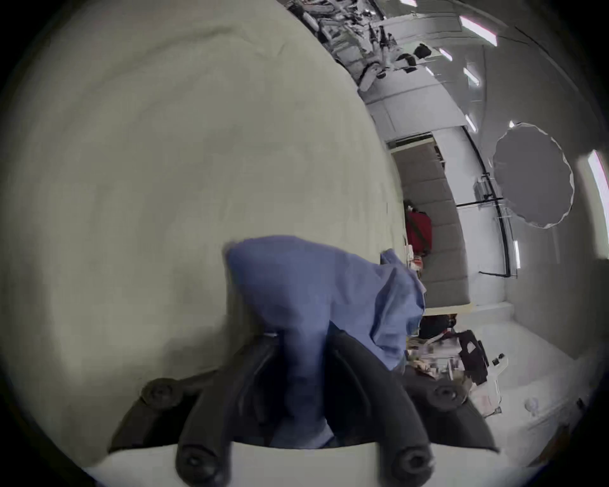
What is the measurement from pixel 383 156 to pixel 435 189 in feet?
1.595

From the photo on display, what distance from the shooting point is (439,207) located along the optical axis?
2.918ft

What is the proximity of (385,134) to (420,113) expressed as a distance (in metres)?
0.730

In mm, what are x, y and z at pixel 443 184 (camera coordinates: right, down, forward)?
(890, -386, 889)

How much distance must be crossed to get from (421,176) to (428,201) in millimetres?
187

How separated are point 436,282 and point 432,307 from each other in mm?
143

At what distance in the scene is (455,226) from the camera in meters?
0.817

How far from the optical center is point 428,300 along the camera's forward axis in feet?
2.748

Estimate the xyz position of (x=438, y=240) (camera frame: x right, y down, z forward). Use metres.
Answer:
(0.782, -0.024, 0.867)

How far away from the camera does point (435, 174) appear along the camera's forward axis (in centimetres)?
92.9

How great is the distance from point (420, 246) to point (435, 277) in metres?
0.216

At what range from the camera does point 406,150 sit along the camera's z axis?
1.080 meters

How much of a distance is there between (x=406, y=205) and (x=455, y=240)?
371 mm

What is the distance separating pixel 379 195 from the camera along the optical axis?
437 mm

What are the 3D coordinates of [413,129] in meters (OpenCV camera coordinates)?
(1.631, -1.729, 2.025)

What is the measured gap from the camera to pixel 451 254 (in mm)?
809

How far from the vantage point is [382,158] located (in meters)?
0.656

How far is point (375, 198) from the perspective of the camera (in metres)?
0.384
